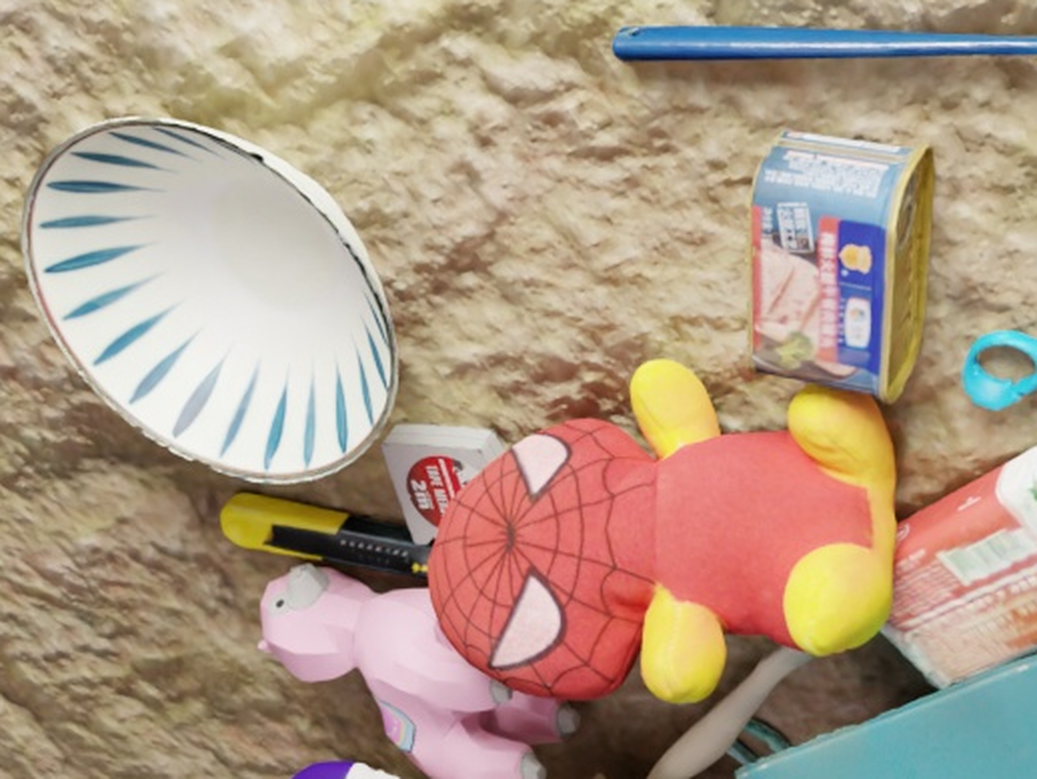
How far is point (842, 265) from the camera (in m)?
0.674
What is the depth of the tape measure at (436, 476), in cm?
87.0
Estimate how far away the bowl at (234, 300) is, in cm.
79.9
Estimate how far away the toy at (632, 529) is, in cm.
78.4
